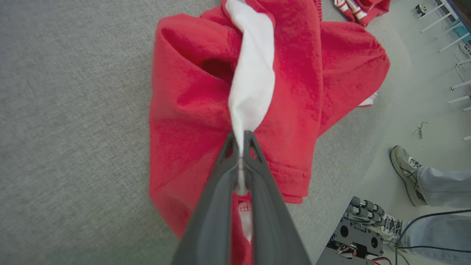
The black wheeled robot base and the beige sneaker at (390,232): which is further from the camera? The beige sneaker
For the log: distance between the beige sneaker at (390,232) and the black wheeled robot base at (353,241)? Approx. 31.1 cm
